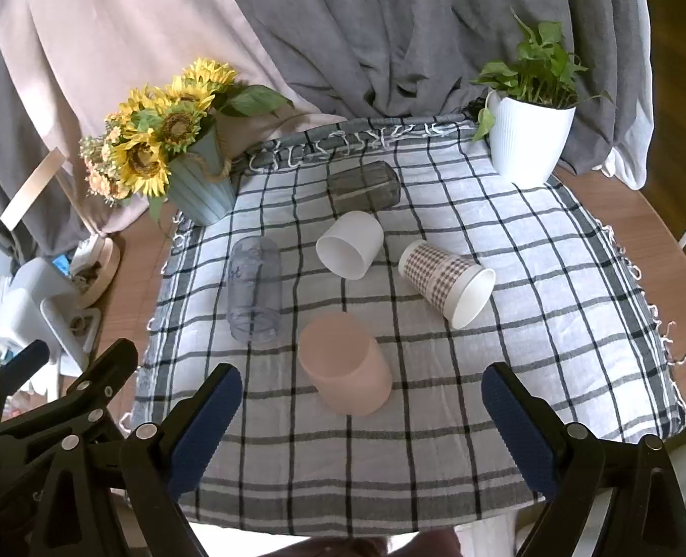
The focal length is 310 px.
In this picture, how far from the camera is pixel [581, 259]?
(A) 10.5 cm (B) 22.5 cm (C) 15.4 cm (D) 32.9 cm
(D) 32.9 cm

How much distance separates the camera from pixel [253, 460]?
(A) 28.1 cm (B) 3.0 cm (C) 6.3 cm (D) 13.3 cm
(A) 28.1 cm

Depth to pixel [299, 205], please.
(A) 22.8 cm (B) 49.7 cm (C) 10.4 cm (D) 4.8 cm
(B) 49.7 cm

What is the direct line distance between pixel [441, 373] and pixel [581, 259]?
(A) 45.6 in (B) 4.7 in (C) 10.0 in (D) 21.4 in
(C) 10.0 in

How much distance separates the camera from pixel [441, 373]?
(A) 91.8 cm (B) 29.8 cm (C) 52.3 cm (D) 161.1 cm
(B) 29.8 cm

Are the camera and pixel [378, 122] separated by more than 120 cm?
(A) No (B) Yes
(A) No

